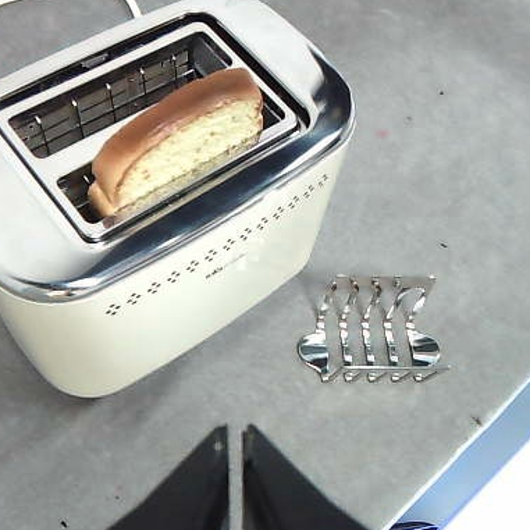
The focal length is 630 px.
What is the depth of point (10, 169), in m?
0.344
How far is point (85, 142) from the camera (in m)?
0.361
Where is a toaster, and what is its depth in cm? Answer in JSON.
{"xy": [103, 299], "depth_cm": 33.7}
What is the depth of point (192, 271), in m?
0.376
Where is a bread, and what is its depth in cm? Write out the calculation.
Pixel: (205, 121)
Edges: (89, 192), (257, 91)
Size in the image = √((257 - 89)² + (192 - 91)²) = 196 px
True size ≈ 10.4 cm
Distance from the camera = focal length · true size / size in the image = 630 · 10.4 / 196 = 33.4 cm
